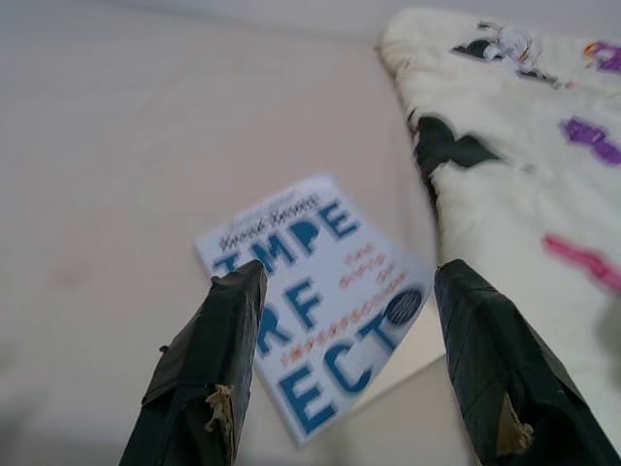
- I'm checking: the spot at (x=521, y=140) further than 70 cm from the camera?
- no
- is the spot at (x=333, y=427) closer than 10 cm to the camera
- no
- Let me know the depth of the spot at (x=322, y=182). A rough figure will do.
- roughly 38 cm
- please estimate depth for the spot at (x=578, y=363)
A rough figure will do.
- roughly 24 cm
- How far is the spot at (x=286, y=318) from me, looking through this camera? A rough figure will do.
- roughly 29 cm
